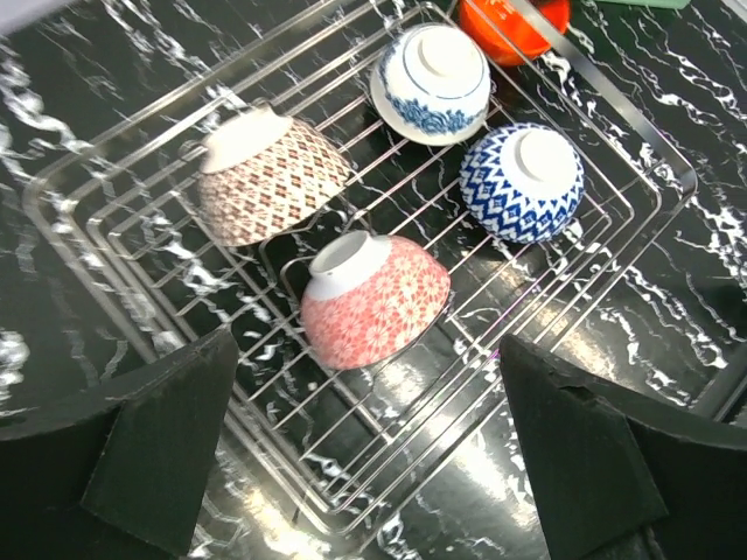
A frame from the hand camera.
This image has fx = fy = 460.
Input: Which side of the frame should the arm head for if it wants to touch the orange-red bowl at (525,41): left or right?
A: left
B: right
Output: B: right
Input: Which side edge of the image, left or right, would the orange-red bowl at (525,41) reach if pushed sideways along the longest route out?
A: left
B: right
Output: A: left
